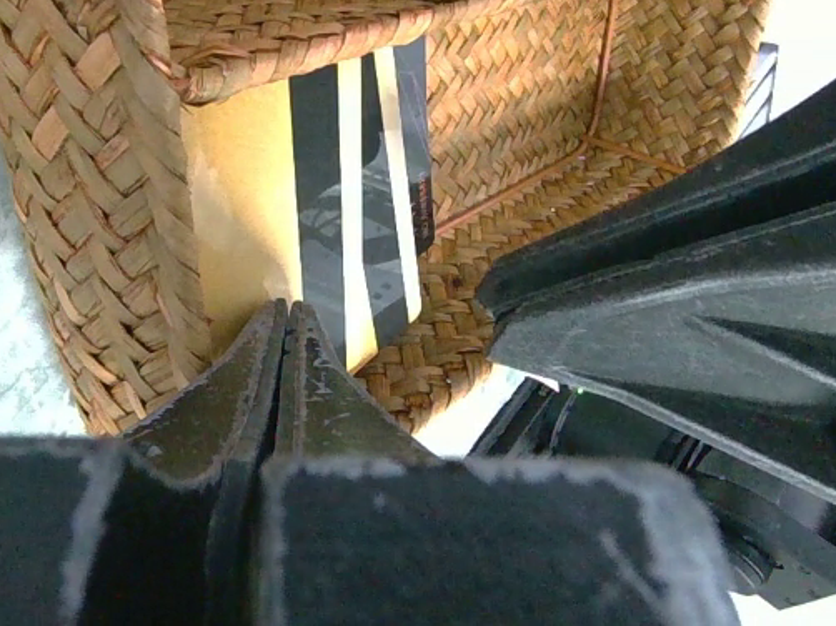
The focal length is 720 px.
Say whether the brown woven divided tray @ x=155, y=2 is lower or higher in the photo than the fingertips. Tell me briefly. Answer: The brown woven divided tray @ x=155, y=2 is higher in the photo.
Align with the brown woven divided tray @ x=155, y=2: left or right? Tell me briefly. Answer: left
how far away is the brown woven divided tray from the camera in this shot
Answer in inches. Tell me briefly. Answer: 3.5 in, roughly.
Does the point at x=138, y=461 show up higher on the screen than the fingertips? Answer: No.
